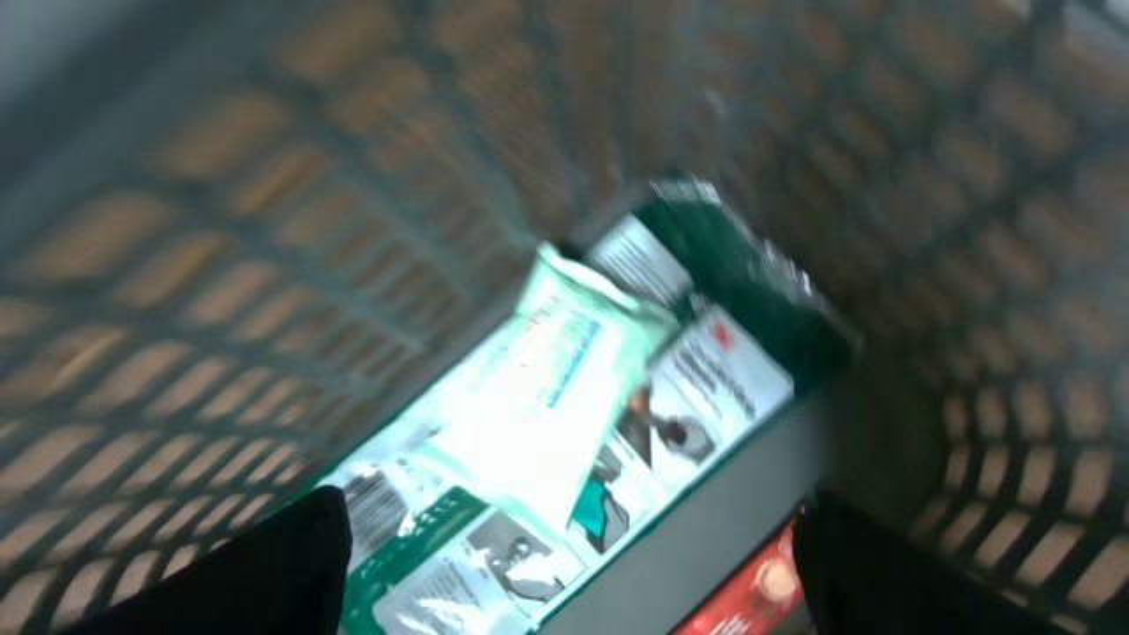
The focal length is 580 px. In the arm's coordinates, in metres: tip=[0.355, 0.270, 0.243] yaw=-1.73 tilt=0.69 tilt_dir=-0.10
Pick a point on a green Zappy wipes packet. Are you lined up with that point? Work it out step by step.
Green Zappy wipes packet: pixel (515, 448)
Spot straight below the gripper: (585, 478)
Offset right in the picture ~ -0.035 m
Offset up in the picture ~ 0.014 m
Picture right, in the arm's axes = (cos(yaw), sin(yaw)) = (cos(-1.73), sin(-1.73)) = (-0.159, -0.987)
Picture up, in the arm's axes = (-sin(yaw), cos(yaw)) = (0.987, -0.159)
Move = offset right * picture right + offset up * picture up = -0.035 * (-0.159, -0.987) + 0.014 * (0.987, -0.159) = (0.019, 0.032) m
New position = tip + move = (0.355, 0.270) + (0.019, 0.032) = (0.374, 0.302) m
Length of the move = sqrt(0.019**2 + 0.032**2) = 0.037 m
Lined up (within 0.02 m)? 0.037 >= 0.02, so no
